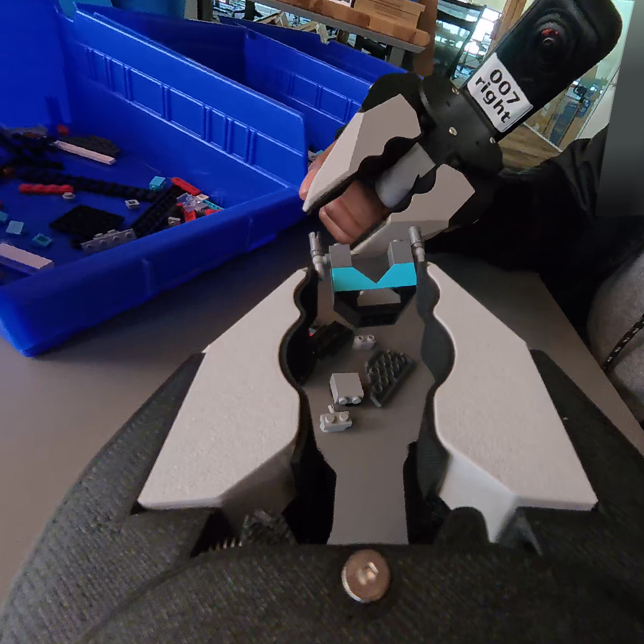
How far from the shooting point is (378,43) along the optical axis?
82.69 inches

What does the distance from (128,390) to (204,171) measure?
0.215 meters

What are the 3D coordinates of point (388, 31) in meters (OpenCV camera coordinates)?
(0.242, -1.012, 1.317)

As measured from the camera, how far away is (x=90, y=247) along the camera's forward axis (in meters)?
0.276

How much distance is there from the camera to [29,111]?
1.277ft

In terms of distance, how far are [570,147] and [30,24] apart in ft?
1.699

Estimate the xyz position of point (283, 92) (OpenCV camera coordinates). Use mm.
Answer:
(-47, -305, 520)

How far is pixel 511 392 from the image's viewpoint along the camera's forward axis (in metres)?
0.078

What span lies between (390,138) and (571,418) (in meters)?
0.169

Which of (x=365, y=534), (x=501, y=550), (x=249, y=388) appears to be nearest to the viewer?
(x=501, y=550)

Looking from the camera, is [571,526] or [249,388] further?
[249,388]

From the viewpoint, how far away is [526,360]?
8.6 centimetres

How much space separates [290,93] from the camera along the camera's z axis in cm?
51.4

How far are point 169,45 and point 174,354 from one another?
1.336 feet

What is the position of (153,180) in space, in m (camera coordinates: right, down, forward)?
(-0.142, -0.123, 0.353)

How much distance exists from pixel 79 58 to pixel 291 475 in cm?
45.6

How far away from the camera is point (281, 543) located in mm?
59

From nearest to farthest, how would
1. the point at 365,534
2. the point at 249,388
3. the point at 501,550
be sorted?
the point at 501,550 < the point at 249,388 < the point at 365,534

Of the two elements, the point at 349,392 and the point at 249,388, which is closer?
the point at 249,388

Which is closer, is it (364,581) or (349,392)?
(364,581)

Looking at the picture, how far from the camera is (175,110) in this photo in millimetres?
341

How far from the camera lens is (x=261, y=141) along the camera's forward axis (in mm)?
305

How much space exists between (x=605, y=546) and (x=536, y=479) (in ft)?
0.040
